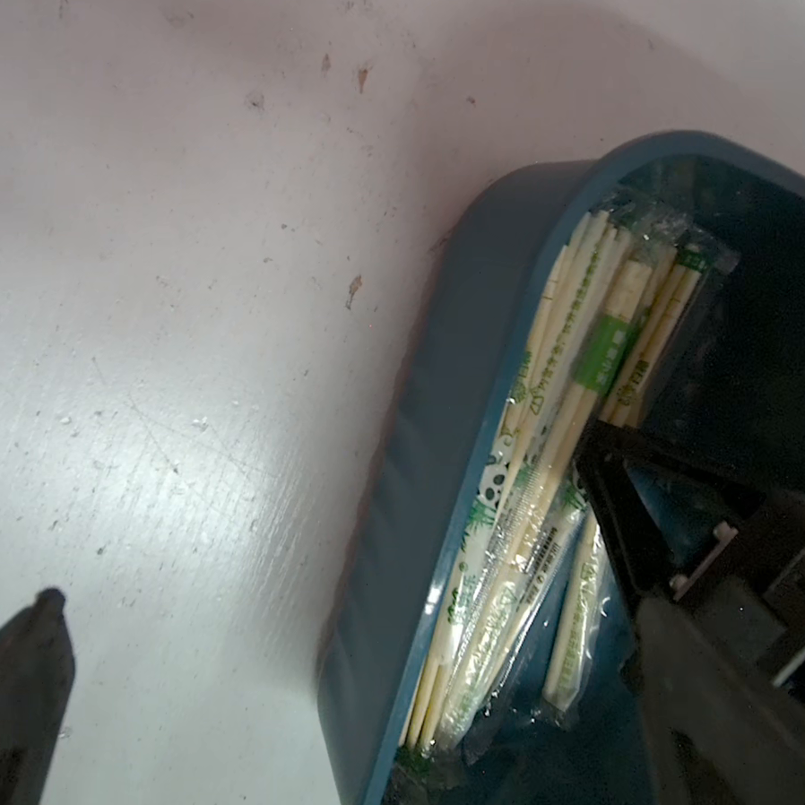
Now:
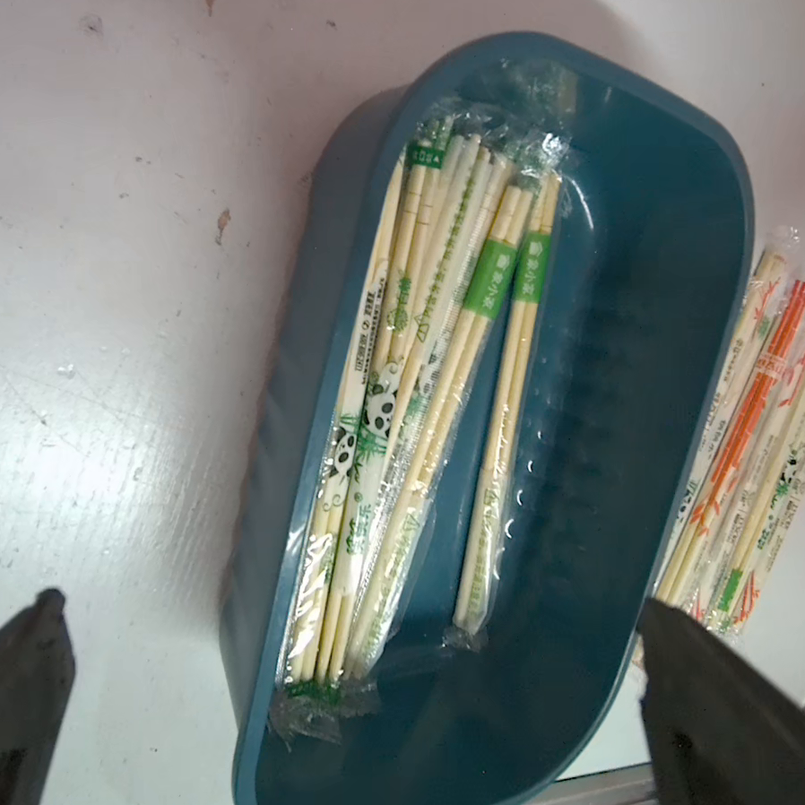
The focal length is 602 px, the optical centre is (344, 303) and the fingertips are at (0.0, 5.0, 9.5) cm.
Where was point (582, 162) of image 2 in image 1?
[707, 244]
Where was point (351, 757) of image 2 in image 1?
out of view
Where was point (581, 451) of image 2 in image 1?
[682, 533]
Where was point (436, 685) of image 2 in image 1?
[516, 763]
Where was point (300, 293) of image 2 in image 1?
[427, 359]
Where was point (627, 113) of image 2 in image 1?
[773, 204]
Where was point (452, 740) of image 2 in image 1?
out of view
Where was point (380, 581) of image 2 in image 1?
[474, 653]
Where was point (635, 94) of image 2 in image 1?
[787, 188]
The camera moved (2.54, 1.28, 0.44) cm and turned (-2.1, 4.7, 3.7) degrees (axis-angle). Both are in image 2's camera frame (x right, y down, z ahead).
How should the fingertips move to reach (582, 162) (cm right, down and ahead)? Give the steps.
Match in image 1: (707, 244)
Lens distortion: small
With the camera's turn undone = (707, 244) rotated by (2.1, -4.7, -3.7) degrees = (639, 204)
Shift in x = 639 - 582 = 57 px
Pixels from centre = 639 - 344 = 295 px
Depth = (focal length * move right - pixels from centre * move ahead) / shift = (602 * 2.54 - 295 * 0.44) / 57 = (1529.08 - 129.8) / 57 = 1399.28 / 57 = 24.5 cm
Right of the camera: about 9.7 cm
Down from the camera: about -5.4 cm
From the fingertips = (right, down, depth) - fingertips = (9.7, -5.4, 24.5) - (0.0, 5.0, 9.5) = (9.7, -10.4, 15.0) cm
Between the fingers? no
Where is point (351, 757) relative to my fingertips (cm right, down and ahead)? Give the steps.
Match in image 1: out of view, so can't triangulate
Estimated depth: about 22.6 cm
Right of the camera: about 0.3 cm
Down from the camera: about 16.0 cm
From the fingertips = (right, down, depth) - fingertips = (0.3, 16.0, 22.6) - (0.0, 5.0, 9.5) = (0.3, 11.0, 13.1) cm
Between the fingers? no
